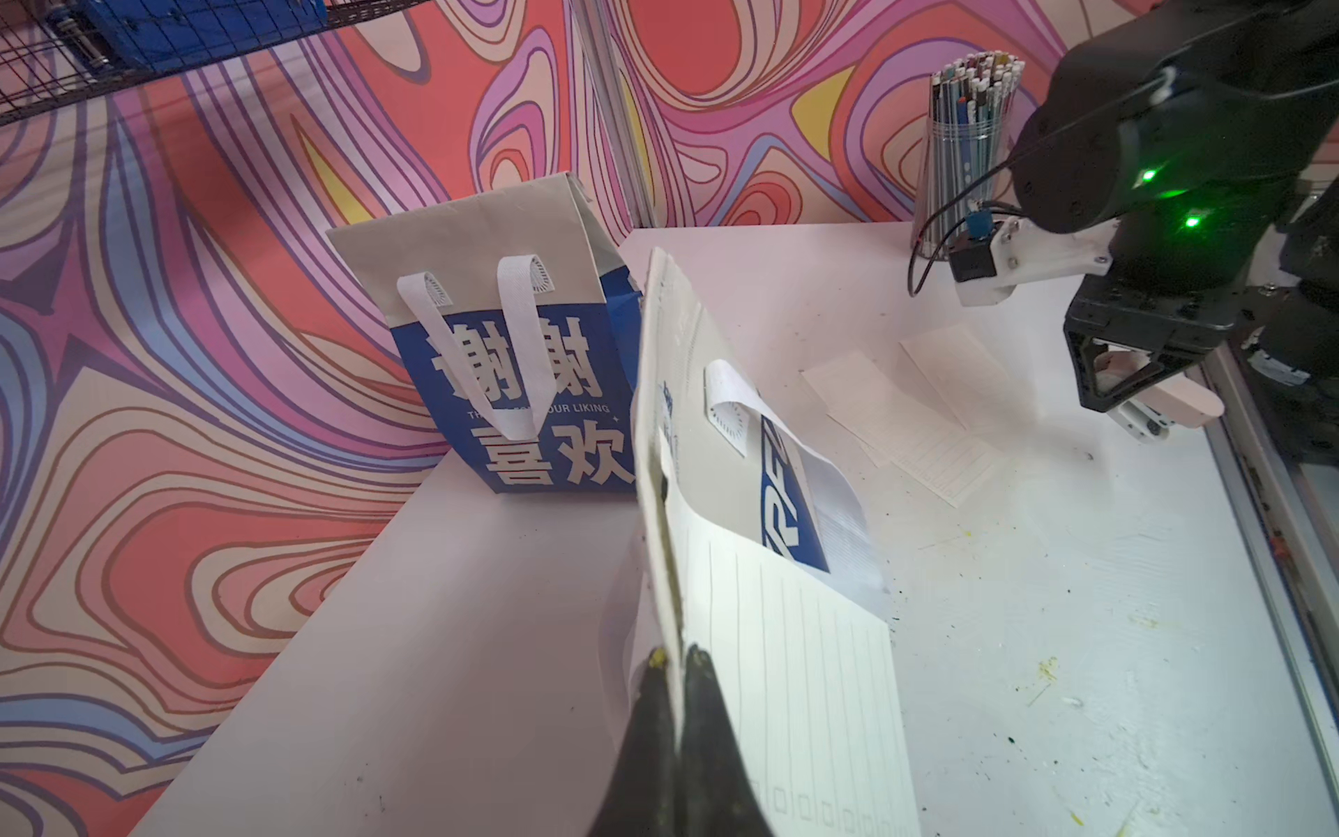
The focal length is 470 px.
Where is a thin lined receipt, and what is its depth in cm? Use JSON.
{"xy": [899, 428], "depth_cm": 43.8}
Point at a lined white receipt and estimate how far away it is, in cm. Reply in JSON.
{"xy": [983, 393], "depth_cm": 44.4}
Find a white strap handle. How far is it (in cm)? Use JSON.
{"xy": [523, 274], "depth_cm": 30.7}
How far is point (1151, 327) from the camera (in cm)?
27.0
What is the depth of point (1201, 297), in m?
0.257
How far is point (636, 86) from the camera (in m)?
0.749
